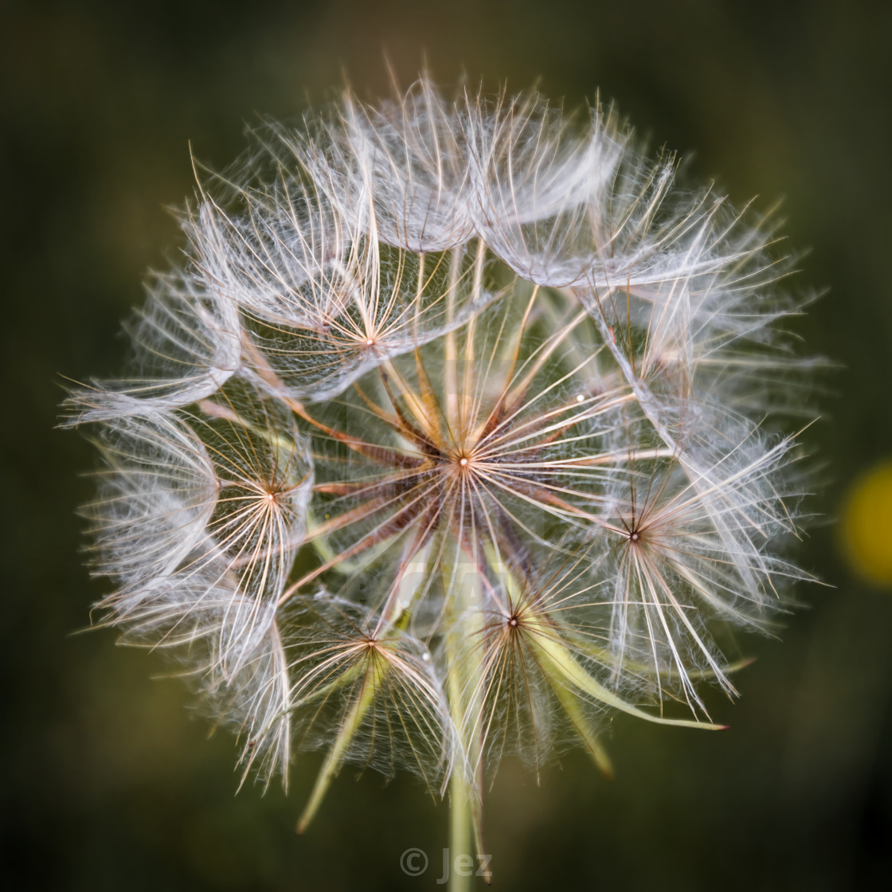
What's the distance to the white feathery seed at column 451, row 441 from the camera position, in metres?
roughly 0.103 metres
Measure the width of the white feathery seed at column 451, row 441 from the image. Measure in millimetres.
roughly 80 millimetres
